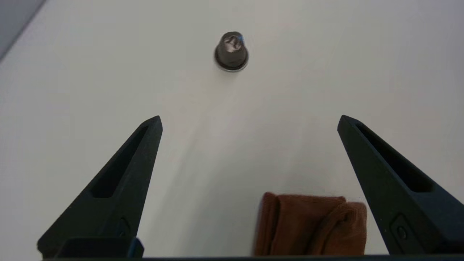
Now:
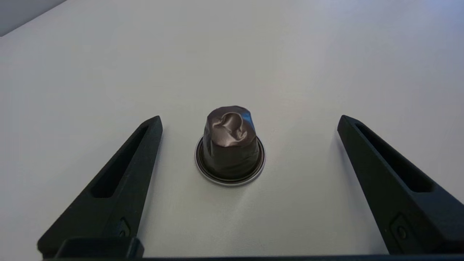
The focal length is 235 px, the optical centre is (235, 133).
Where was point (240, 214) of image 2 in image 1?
[236, 84]
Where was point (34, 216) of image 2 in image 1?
[138, 86]
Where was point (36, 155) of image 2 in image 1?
[126, 56]
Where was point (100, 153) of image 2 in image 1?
[161, 55]
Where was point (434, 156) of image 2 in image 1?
[335, 58]
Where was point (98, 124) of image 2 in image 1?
[154, 37]
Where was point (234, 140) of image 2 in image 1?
[234, 49]
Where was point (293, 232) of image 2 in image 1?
[260, 92]
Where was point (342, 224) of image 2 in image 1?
[282, 89]
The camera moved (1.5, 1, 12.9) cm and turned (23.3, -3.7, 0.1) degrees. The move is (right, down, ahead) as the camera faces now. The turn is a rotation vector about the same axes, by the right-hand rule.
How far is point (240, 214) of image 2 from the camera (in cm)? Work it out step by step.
In image 1: (236, 84)
Lens distortion: small
Corrected for the turn = (236, 84) rotated by (-23.3, 3.7, -0.1) degrees = (251, 181)
Parallax in y = 181 - 214 = -33 px
Pixels from centre = 181 - 133 = 48 px
Depth = (focal length * move down - pixels from centre * move ahead) / parallax = (235 * 1 - 48 * 12.9) / (-33) = (235 - 619.2) / (-33) = -384.2 / (-33) = 11.6 cm
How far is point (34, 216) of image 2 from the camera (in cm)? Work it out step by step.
In image 1: (138, 86)
Lens distortion: small
Corrected for the turn = (138, 86) rotated by (-23.3, 3.7, -0.1) degrees = (155, 183)
Parallax in x = 155 - 34 = 121 px
Pixels from centre = 155 - 235 = -80 px
Depth = (focal length * move right - pixels from centre * move ahead) / parallax = (235 * 1.5 - (-80) * 12.9) / 121 = (352.5 - (-1032)) / 121 = 1384.5 / 121 = 11.4 cm
